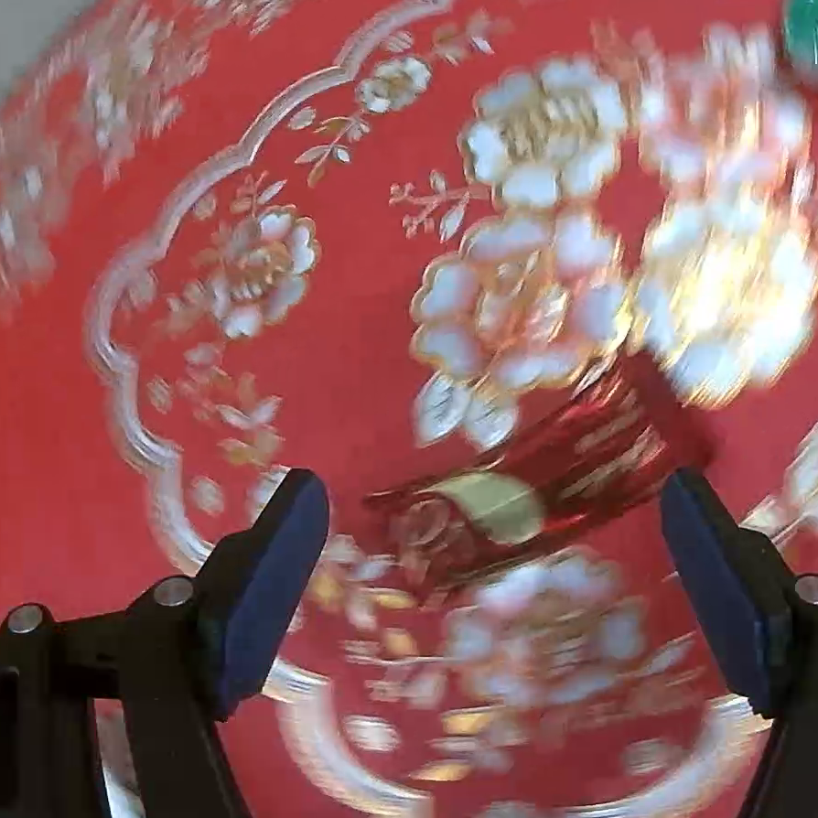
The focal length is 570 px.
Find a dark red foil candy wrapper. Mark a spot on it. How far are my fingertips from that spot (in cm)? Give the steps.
Where the fingertips would meet: pixel (492, 475), depth ≈ 13.1 cm
Dark red foil candy wrapper: pixel (609, 447), depth ≈ 14.4 cm
Ahead = object depth − fingertip depth = 14.4 − 13.1 = 1.3 cm
Right of the fingertips ≈ 3.1 cm
Down from the fingertips ≈ -0.3 cm
Distance = √(ahead² + right² + down²) = √(1.3² + 3.1² + (-0.3)²) = 3.4 cm
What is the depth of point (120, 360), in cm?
19.0
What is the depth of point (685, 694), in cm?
11.8
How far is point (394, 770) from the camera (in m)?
0.125
